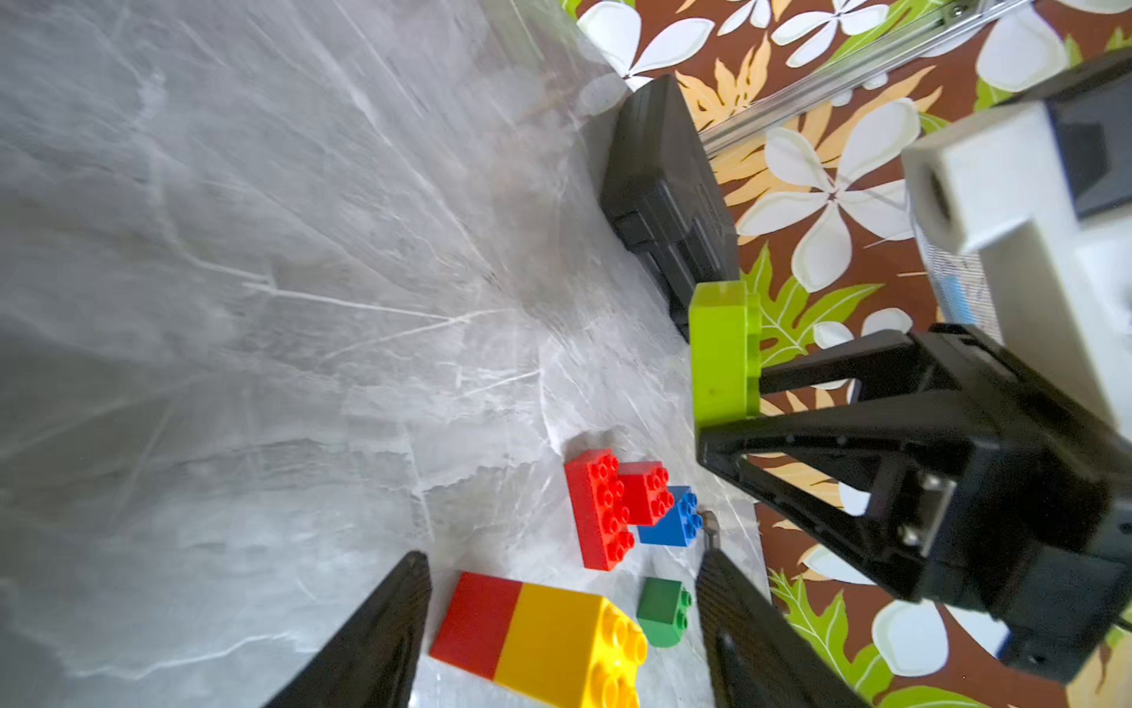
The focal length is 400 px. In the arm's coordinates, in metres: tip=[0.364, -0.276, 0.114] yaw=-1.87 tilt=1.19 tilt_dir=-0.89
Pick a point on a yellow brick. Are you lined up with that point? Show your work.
Yellow brick: at (575, 650)
Where the gripper would land if it went straight down: (354, 561)
Error right in the picture ≈ 0.043 m
Error up in the picture ≈ -0.024 m
Picture right, in the arm's axes = (cos(yaw), sin(yaw)) = (cos(-1.87), sin(-1.87)) = (-0.295, -0.956)
Picture up, in the arm's axes = (-sin(yaw), cos(yaw)) = (0.956, -0.295)
Move = error right × picture right + error up × picture up = 0.043 × (-0.295, -0.956) + (-0.024) × (0.956, -0.295) = (-0.036, -0.034) m
Goal = tip + move = (0.364, -0.276) + (-0.036, -0.034) = (0.328, -0.310) m
Length of the move = √((-0.036)² + (-0.034)²) = 0.050 m
Lined up (within 0.02 m)? 0.050 ≥ 0.02, so no
